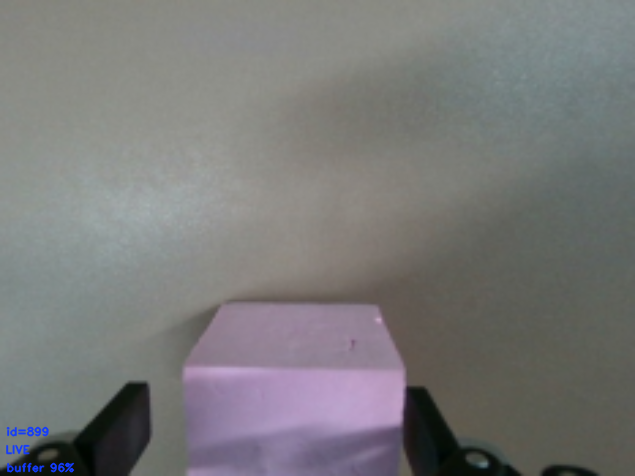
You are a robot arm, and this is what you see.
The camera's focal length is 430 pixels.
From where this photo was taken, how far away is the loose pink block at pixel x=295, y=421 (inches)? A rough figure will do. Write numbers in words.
five inches
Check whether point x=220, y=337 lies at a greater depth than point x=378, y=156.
no
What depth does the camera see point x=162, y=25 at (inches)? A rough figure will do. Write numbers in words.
six inches
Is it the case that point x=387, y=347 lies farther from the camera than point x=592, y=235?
no
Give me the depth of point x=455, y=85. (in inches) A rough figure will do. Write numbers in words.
six inches
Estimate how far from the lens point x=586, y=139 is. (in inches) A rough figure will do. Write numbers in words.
seven inches
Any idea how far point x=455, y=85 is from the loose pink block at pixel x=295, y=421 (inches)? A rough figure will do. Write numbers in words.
five inches
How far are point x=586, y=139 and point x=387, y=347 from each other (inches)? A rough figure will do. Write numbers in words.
four inches
